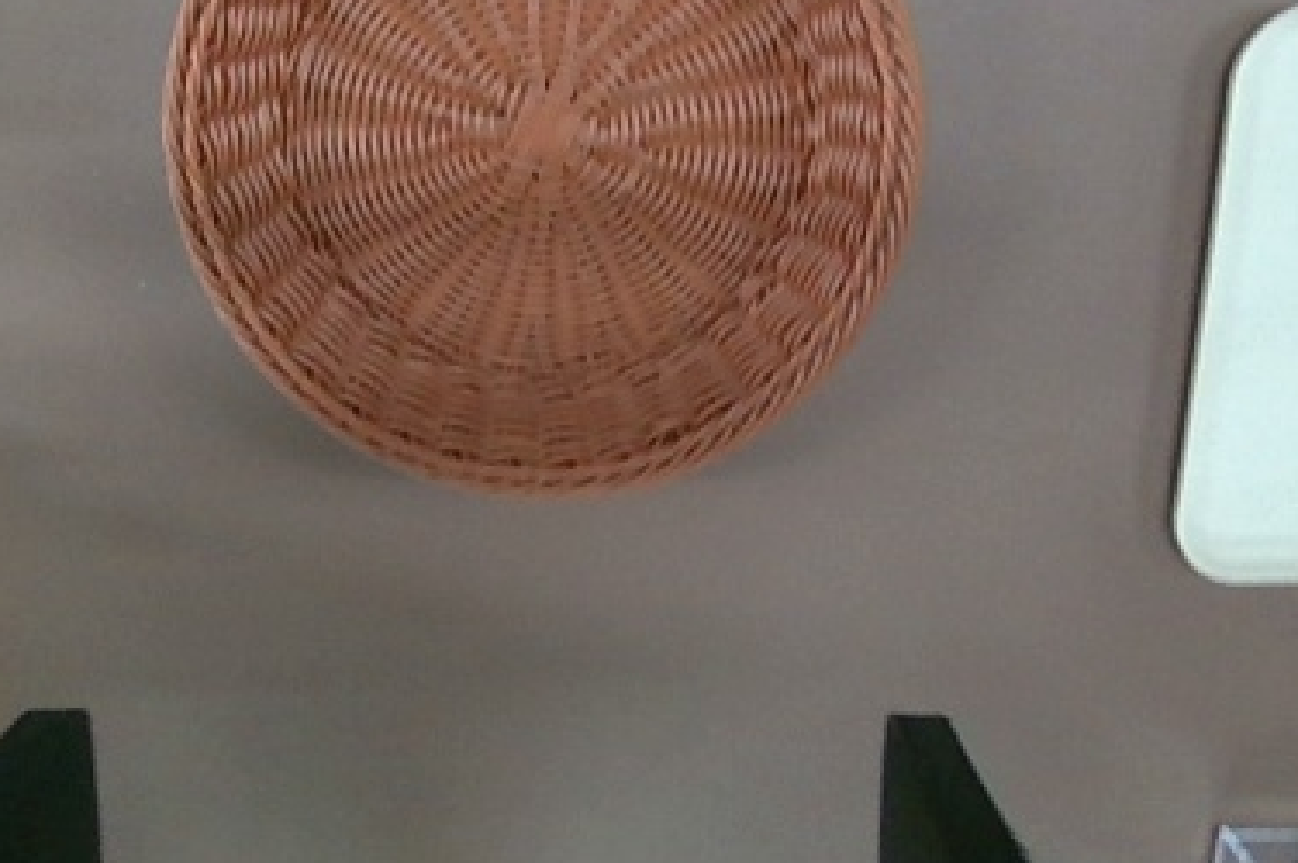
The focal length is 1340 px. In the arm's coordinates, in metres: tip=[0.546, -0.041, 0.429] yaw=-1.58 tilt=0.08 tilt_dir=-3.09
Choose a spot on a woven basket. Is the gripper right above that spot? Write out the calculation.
Woven basket: at (547, 77)
Where the gripper would land: (560, 188)
Error right in the image ≈ -0.004 m
Error up in the image ≈ 0.047 m
Image right, in the arm's axes = (cos(yaw), sin(yaw)) = (cos(-1.58), sin(-1.58)) = (-0.009, -1.000)
Image up, in the arm's axes = (-sin(yaw), cos(yaw)) = (1.000, -0.009)
Move = error right × image right + error up × image up = -0.004 × (-0.009, -1.000) + 0.047 × (1.000, -0.009) = (0.047, 0.004) m
Goal = tip + move = (0.546, -0.041) + (0.047, 0.004) = (0.593, -0.037) m
Distance to move = √(0.047² + 0.004²) = 0.047 m
Lined up (within 0.02 m)? 0.047 ≥ 0.02, so no
